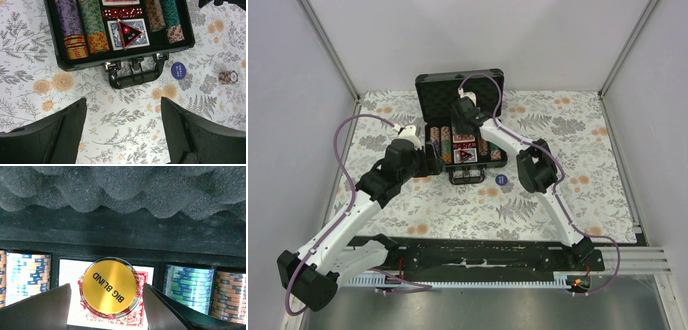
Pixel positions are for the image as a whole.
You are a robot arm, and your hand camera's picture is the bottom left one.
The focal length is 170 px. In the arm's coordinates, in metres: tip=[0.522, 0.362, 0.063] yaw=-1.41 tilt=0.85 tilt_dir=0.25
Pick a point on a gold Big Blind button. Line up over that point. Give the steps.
Gold Big Blind button: at (108, 280)
Going straight down, the gripper lands at: (106, 287)
Error right in the image ≈ 0.002 m
Error up in the image ≈ 0.007 m
Image right, in the arm's axes = (cos(yaw), sin(yaw)) = (cos(-1.41), sin(-1.41)) = (0.160, -0.987)
Image up, in the arm's axes = (-sin(yaw), cos(yaw)) = (0.987, 0.160)
Move = error right * image right + error up * image up = 0.002 * (0.160, -0.987) + 0.007 * (0.987, 0.160) = (0.007, -0.001) m
Goal = tip + move = (0.522, 0.362) + (0.007, -0.001) = (0.529, 0.361) m
Distance to move = sqrt(0.007^2 + (-0.001)^2) = 0.007 m
Lined up to begin with (within 0.02 m)? 0.007 < 0.02, so yes
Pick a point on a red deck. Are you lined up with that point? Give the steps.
Red deck: at (118, 322)
Going straight down, the gripper lands at: (106, 287)
Error right in the image ≈ 0.009 m
Error up in the image ≈ -0.036 m
Image right, in the arm's axes = (cos(yaw), sin(yaw)) = (cos(-1.41), sin(-1.41)) = (0.160, -0.987)
Image up, in the arm's axes = (-sin(yaw), cos(yaw)) = (0.987, 0.160)
Move = error right * image right + error up * image up = 0.009 * (0.160, -0.987) + (-0.036) * (0.987, 0.160) = (-0.034, -0.015) m
Goal = tip + move = (0.522, 0.362) + (-0.034, -0.015) = (0.488, 0.347) m
Distance to move = sqrt((-0.034)^2 + (-0.015)^2) = 0.037 m
Lined up (within 0.02 m)? 0.037 >= 0.02, so no
